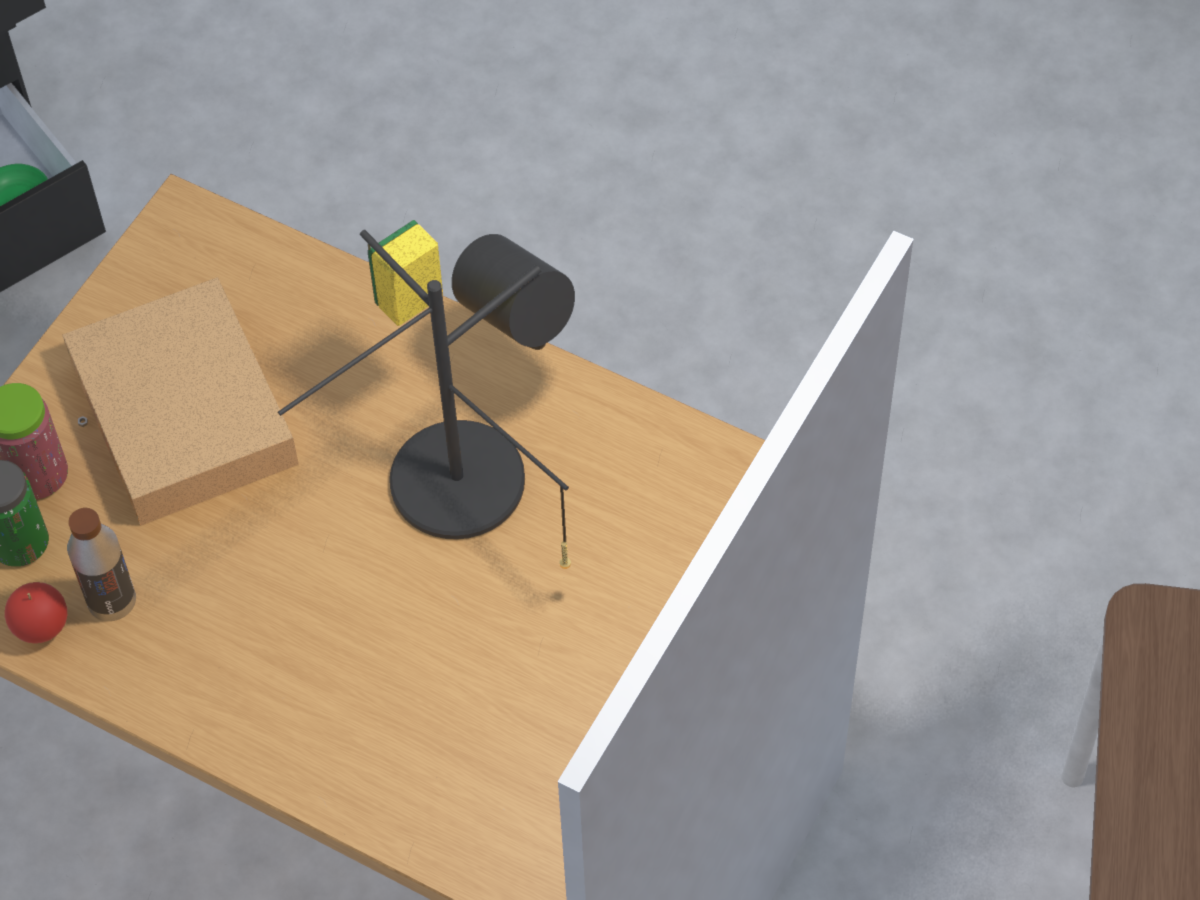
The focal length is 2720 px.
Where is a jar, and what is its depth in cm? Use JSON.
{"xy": [31, 439], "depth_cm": 275.7}
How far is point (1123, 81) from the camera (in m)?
4.028
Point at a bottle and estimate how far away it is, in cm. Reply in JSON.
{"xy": [99, 566], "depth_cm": 268.1}
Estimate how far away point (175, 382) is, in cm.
286.2
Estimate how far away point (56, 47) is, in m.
4.101
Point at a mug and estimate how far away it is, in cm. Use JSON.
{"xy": [525, 306], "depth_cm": 268.5}
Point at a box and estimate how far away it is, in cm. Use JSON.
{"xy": [180, 400], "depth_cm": 285.0}
